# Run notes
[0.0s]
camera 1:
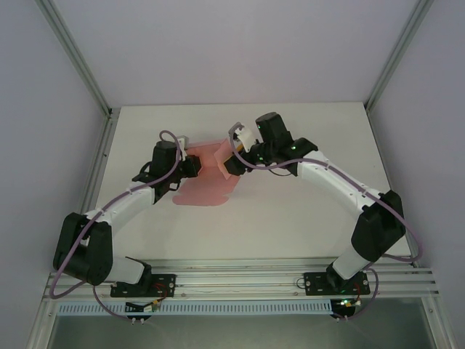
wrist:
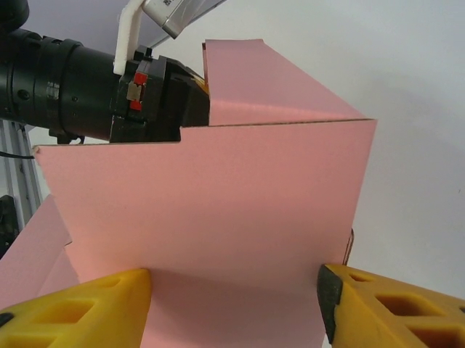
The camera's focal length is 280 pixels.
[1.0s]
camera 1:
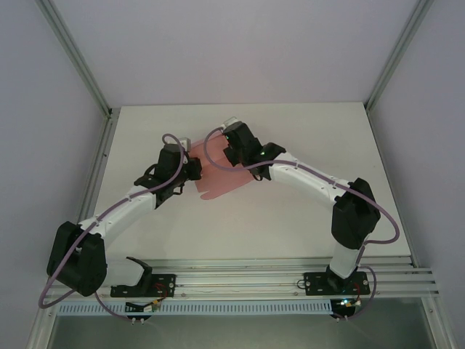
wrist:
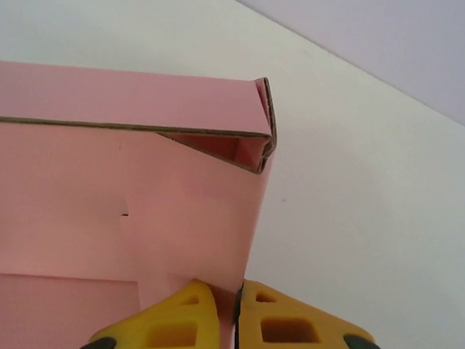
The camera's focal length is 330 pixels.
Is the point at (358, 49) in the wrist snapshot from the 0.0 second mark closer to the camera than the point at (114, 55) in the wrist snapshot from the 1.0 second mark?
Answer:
no
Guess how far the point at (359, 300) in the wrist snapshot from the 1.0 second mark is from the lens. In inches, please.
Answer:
roughly 12.1 inches
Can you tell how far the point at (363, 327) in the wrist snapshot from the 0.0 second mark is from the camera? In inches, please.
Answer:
roughly 2.5 inches
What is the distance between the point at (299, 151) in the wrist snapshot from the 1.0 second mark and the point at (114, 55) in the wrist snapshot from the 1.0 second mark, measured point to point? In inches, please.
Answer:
roughly 9.0 inches
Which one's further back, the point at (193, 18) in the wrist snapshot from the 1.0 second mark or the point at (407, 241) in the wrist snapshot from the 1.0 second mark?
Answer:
the point at (193, 18) in the wrist snapshot from the 1.0 second mark
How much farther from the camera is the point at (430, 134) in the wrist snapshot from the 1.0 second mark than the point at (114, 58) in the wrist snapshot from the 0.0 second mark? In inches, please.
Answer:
10.2 inches
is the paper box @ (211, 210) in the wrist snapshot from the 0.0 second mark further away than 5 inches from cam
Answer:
no
